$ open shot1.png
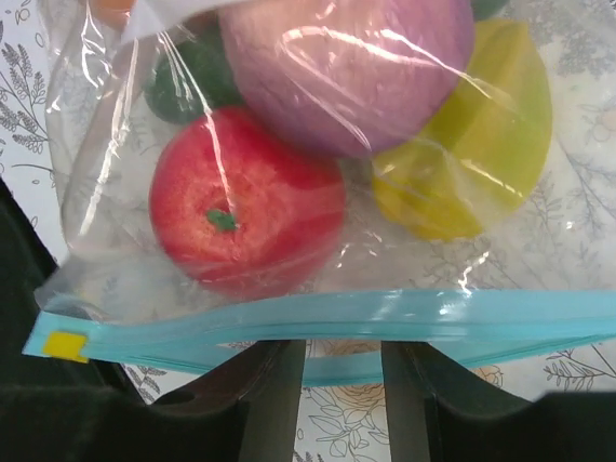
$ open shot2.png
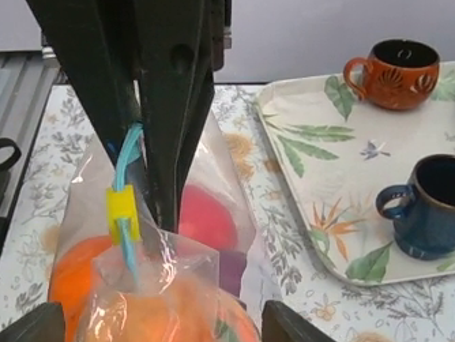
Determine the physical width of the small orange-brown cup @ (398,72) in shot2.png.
around 99 millimeters

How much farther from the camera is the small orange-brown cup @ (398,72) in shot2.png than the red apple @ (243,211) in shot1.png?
424 millimeters

